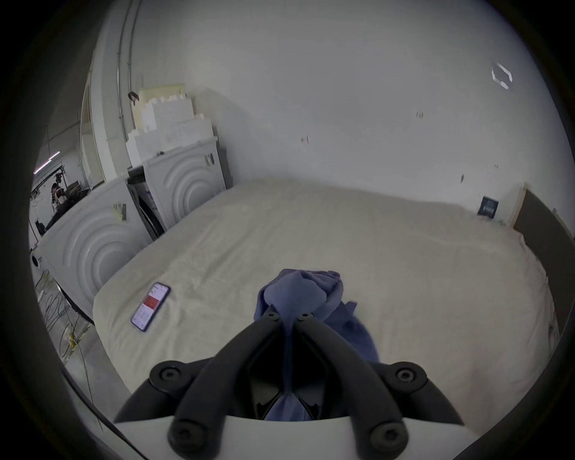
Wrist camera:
From where the picture was taken, the spot at x=355, y=133 is about 766mm away.
As far as I can tell, the spot at x=185, y=196 is 861mm from the camera.
The spot at x=404, y=196 sits 828mm from the camera.
